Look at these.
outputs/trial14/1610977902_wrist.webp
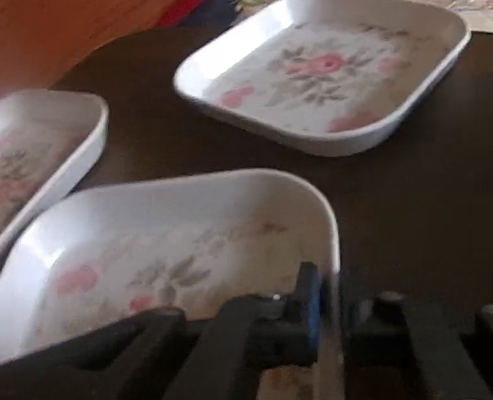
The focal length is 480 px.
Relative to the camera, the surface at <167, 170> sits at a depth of 9 in.
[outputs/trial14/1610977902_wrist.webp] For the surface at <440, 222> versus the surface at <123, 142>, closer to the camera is the surface at <440, 222>.
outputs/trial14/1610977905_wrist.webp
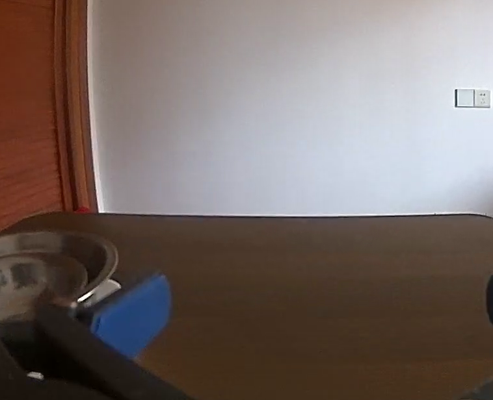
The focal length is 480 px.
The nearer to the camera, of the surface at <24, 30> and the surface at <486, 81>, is the surface at <24, 30>.
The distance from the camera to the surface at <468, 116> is 75 in.
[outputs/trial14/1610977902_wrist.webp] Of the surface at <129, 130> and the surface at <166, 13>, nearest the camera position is the surface at <129, 130>.
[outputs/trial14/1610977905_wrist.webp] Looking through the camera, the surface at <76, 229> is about 24 in away.
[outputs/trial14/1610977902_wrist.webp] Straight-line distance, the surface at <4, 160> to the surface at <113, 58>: 5 in.
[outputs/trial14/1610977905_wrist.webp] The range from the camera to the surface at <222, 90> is 86 in.
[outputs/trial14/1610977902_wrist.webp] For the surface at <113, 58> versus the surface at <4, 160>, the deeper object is the surface at <113, 58>.
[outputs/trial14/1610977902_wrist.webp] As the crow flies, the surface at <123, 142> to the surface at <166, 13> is 34 in.
